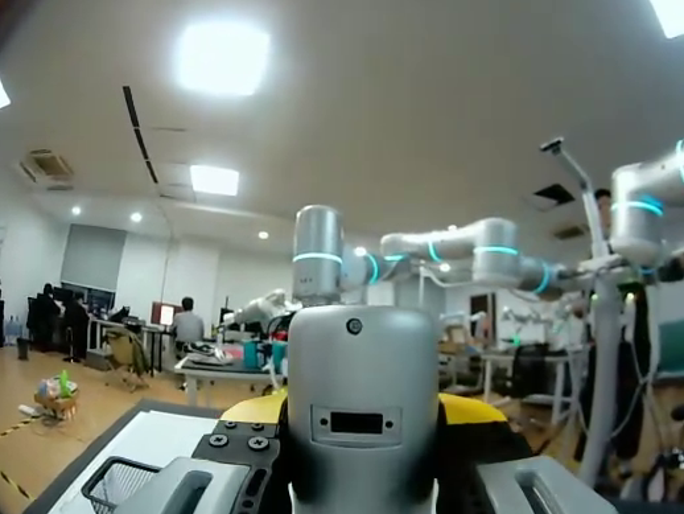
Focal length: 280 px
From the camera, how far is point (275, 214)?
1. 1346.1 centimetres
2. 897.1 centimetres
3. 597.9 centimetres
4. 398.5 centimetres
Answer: 4
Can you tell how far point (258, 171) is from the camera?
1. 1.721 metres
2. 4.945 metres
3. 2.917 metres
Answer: 3
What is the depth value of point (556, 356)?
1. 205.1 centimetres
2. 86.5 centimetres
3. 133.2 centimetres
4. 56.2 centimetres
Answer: 1
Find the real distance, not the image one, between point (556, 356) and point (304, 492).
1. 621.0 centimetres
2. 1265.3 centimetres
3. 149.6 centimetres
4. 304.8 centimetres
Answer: 4
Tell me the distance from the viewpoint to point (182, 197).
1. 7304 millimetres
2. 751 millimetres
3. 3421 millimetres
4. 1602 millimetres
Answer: 3
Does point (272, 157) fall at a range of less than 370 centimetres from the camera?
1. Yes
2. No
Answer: 1
